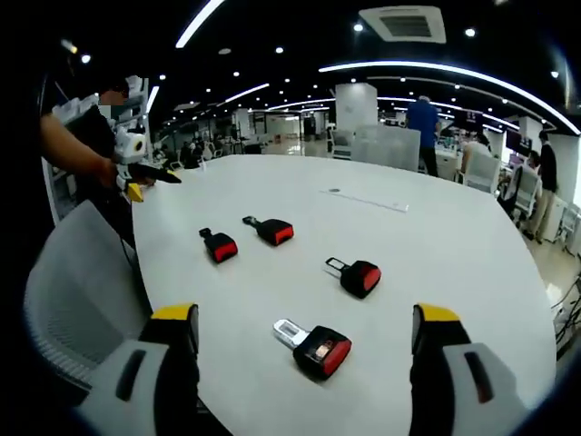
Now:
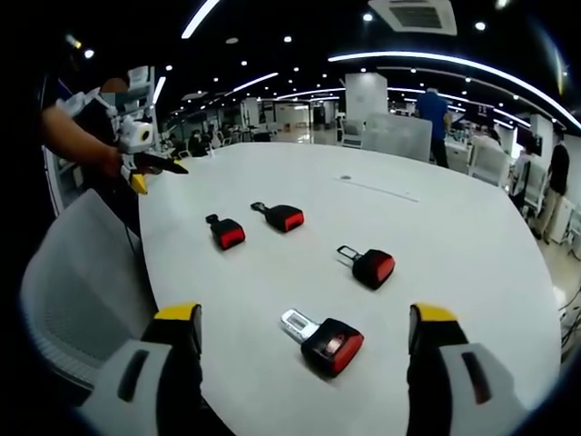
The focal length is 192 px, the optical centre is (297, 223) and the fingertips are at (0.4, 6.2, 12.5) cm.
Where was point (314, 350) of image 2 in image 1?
[305, 355]
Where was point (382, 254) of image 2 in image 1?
[369, 265]
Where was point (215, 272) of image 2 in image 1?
[210, 284]
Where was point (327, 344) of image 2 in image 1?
[317, 349]
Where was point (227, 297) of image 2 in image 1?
[222, 308]
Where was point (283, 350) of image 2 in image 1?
[276, 355]
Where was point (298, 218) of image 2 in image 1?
[288, 232]
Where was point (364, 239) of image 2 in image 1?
[352, 249]
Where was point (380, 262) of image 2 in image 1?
[367, 272]
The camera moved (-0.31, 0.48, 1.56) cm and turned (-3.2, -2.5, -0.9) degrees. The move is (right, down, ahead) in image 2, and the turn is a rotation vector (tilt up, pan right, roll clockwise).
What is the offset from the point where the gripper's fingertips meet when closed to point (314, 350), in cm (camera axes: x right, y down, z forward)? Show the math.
In image 1: (305, 355)
Lens distortion: too large to triangulate
Depth: about 14.1 cm
Right of the camera: about 1.5 cm
Down from the camera: about 11.2 cm
From the fingertips = (right, down, depth) - fingertips = (1.5, 11.2, 14.1) - (0.4, 6.2, 12.5) = (1.1, 5.0, 1.6) cm
Would closing now pinch that exact spot? no
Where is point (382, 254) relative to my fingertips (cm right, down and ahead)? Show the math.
In image 1: (369, 265)
Lens distortion: small
Without the rotation = (369, 265) rotated by (3.2, 2.5, 0.9) degrees = (377, 256)
Shift in x = 377 - 382 = -5 px, too small to triangulate
Depth: about 24.0 cm
Right of the camera: about 11.6 cm
Down from the camera: about 4.3 cm
From the fingertips = (right, down, depth) - fingertips = (11.6, 4.3, 24.0) - (0.4, 6.2, 12.5) = (11.2, -1.9, 11.5) cm
Would closing now pinch that exact spot? no
